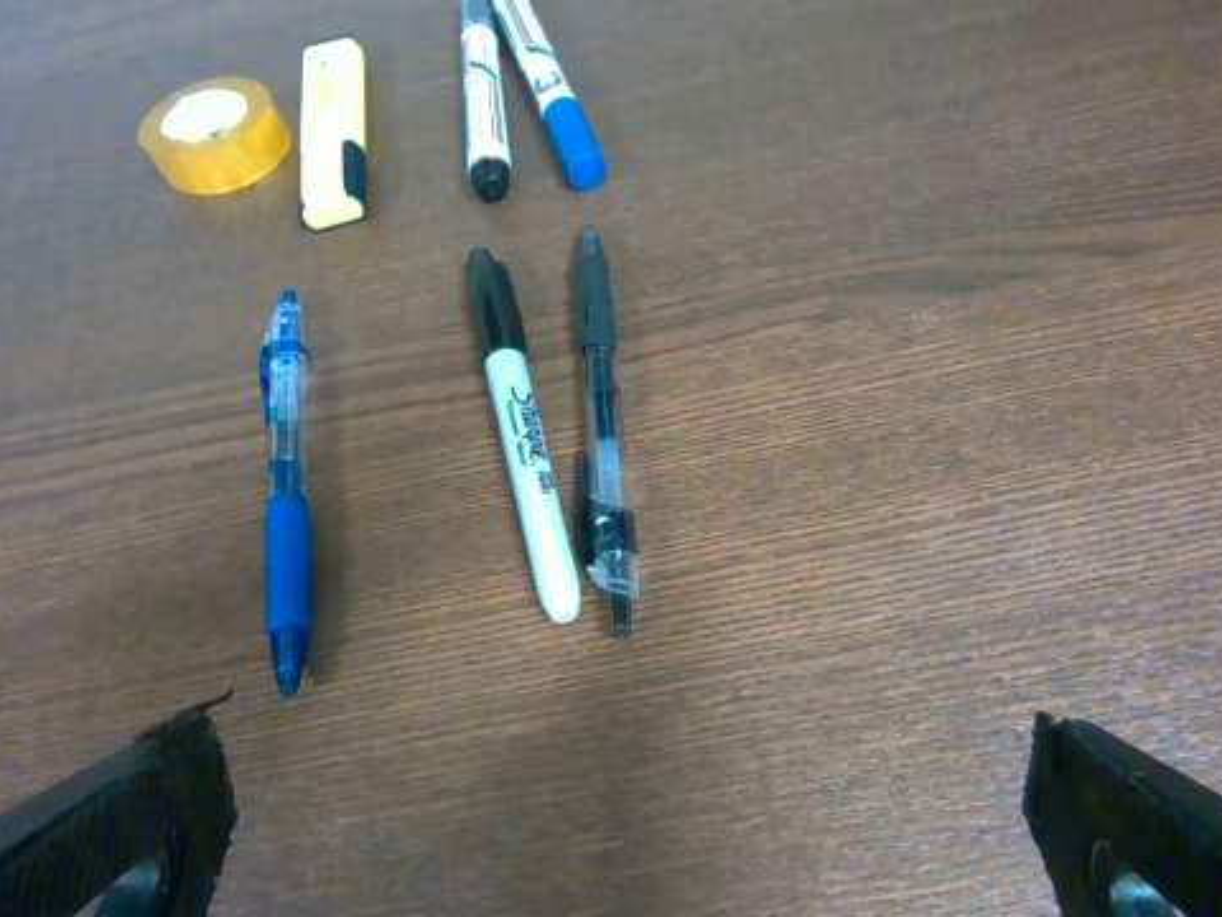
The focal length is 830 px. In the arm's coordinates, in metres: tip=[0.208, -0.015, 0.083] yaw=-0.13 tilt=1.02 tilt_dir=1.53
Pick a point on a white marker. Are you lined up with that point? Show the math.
White marker: at (520, 459)
Where the gripper would land if it went straight down: (701, 869)
Gap right in the picture ≈ -0.044 m
Gap up in the picture ≈ 0.100 m
Picture right, in the arm's axes = (cos(yaw), sin(yaw)) = (cos(-0.13), sin(-0.13)) = (0.992, -0.130)
Picture up, in the arm's axes = (-sin(yaw), cos(yaw)) = (0.130, 0.992)
Move = gap right × picture right + gap up × picture up = -0.044 × (0.992, -0.130) + 0.100 × (0.130, 0.992) = (-0.031, 0.105) m
Target = tip + move = (0.208, -0.015) + (-0.031, 0.105) = (0.177, 0.090) m
Length of the move = √((-0.031)² + 0.105²) = 0.109 m
Lined up (within 0.02 m)? 0.109 ≥ 0.02, so no
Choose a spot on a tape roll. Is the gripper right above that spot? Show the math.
Tape roll: at (215, 133)
Where the gripper would land if it went straight down: (701, 869)
Gap right in the picture ≈ -0.180 m
Gap up in the picture ≈ 0.260 m
Picture right, in the arm's axes = (cos(yaw), sin(yaw)) = (cos(-0.13), sin(-0.13)) = (0.992, -0.130)
Picture up, in the arm's axes = (-sin(yaw), cos(yaw)) = (0.130, 0.992)
Move = gap right × picture right + gap up × picture up = -0.180 × (0.992, -0.130) + 0.260 × (0.130, 0.992) = (-0.145, 0.281) m
Target = tip + move = (0.208, -0.015) + (-0.145, 0.281) = (0.063, 0.266) m
Length of the move = √((-0.145)² + 0.281²) = 0.316 m
Lined up (within 0.02 m)? 0.316 ≥ 0.02, so no
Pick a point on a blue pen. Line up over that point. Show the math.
Blue pen: at (283, 497)
Where the gripper would land if it went straight down: (701, 869)
Gap right in the picture ≈ -0.112 m
Gap up in the picture ≈ 0.093 m
Picture right, in the arm's axes = (cos(yaw), sin(yaw)) = (cos(-0.13), sin(-0.13)) = (0.992, -0.130)
Picture up, in the arm's axes = (-sin(yaw), cos(yaw)) = (0.130, 0.992)
Move = gap right × picture right + gap up × picture up = -0.112 × (0.992, -0.130) + 0.093 × (0.130, 0.992) = (-0.099, 0.107) m
Target = tip + move = (0.208, -0.015) + (-0.099, 0.107) = (0.109, 0.092) m
Length of the move = √((-0.099)² + 0.107²) = 0.146 m
Lined up already (within 0.02 m)? 0.146 ≥ 0.02, so no
